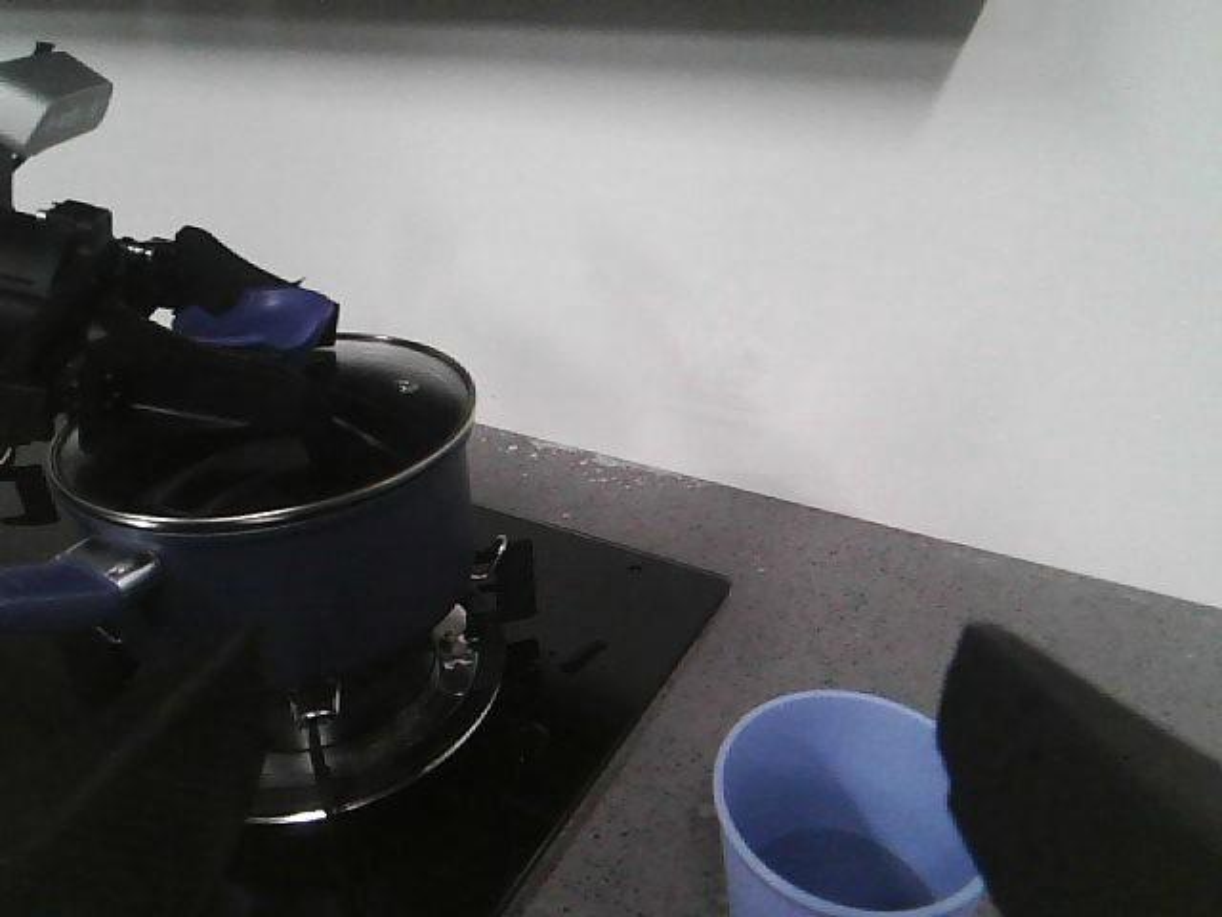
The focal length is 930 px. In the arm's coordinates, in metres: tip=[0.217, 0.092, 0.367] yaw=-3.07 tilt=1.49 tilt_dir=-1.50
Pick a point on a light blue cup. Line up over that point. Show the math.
Light blue cup: pixel (829, 778)
Going straight down, the gripper lands: below the picture
Offset right in the picture ≈ 0.061 m
Offset up in the picture ≈ 0.143 m
Picture right, in the arm's axes = (cos(yaw), sin(yaw)) = (cos(-3.07), sin(-3.07)) = (-0.997, -0.072)
Picture up, in the arm's axes = (-sin(yaw), cos(yaw)) = (0.072, -0.997)
Move = offset right × picture right + offset up × picture up = 0.061 × (-0.997, -0.072) + 0.143 × (0.072, -0.997) = (-0.051, -0.147) m
Goal = tip + move = (0.217, 0.092) + (-0.051, -0.147) = (0.166, -0.055) m
Length of the move = √((-0.051)² + (-0.147)²) = 0.156 m
Lined up to begin with (within 0.02 m)? 0.156 ≥ 0.02, so no
